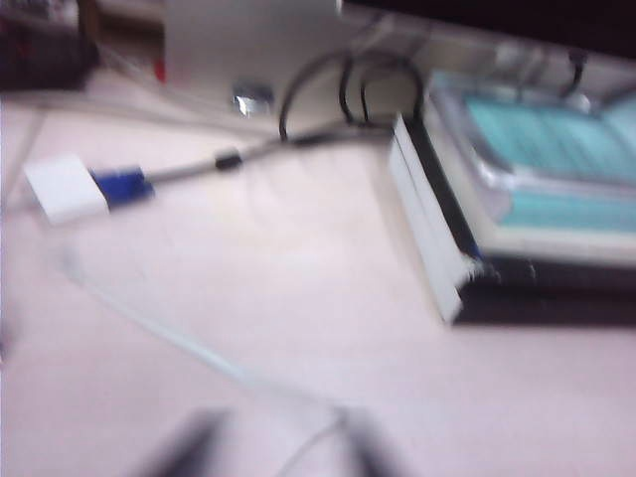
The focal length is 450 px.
Operator: Tell me the along-axis distance from the gripper's tips to the adapter at (70, 187). I need it in mm.
Robot: 245 mm.
Operator: How far must the jaws travel forward to reach the level of the books at (556, 298) (mm)?
Robot: 223 mm.
Operator: Can you confirm the adapter at (70, 187) lies to the right of the end effector? (Y/N)
Robot: N.
